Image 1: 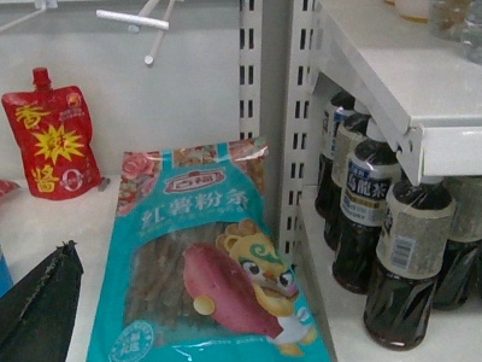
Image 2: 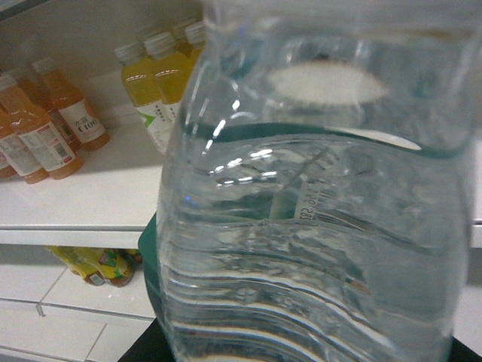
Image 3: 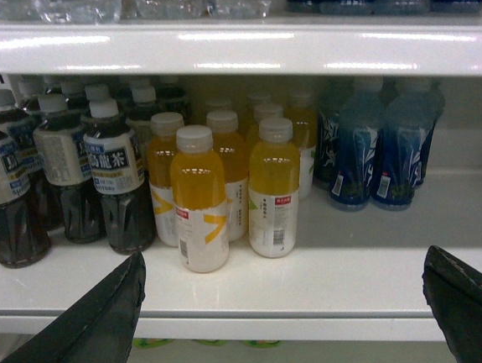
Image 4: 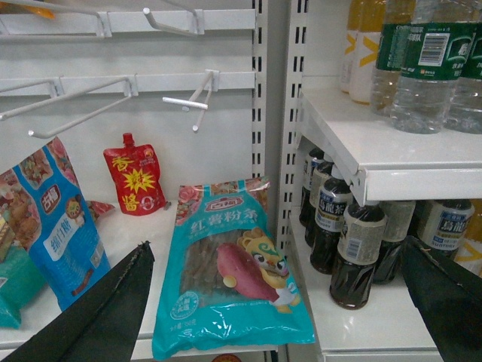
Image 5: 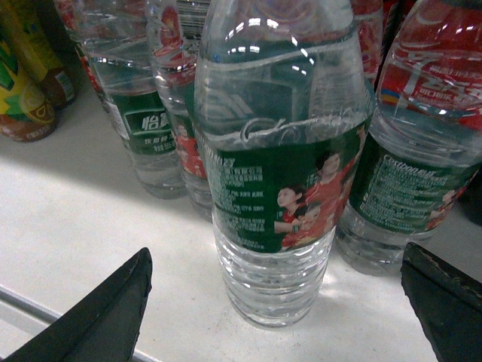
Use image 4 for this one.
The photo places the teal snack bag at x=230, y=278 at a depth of 42.5 centimetres.
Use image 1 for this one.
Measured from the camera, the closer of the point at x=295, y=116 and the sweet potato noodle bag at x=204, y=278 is the sweet potato noodle bag at x=204, y=278.
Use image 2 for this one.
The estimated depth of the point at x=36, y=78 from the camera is 60.6 centimetres.
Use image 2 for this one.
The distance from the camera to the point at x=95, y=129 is 65.2 centimetres.
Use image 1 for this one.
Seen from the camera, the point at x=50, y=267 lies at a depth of 8.8 centimetres.
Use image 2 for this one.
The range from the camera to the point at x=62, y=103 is 60.8 centimetres.
